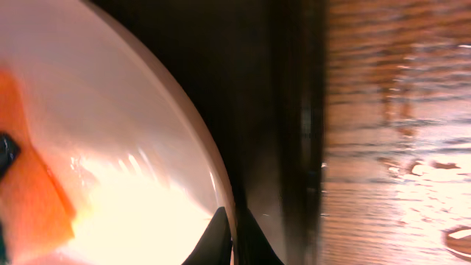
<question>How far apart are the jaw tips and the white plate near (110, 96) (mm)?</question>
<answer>71</answer>
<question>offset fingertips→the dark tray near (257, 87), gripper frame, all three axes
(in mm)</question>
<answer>8 right; 52 up; 3 forward</answer>
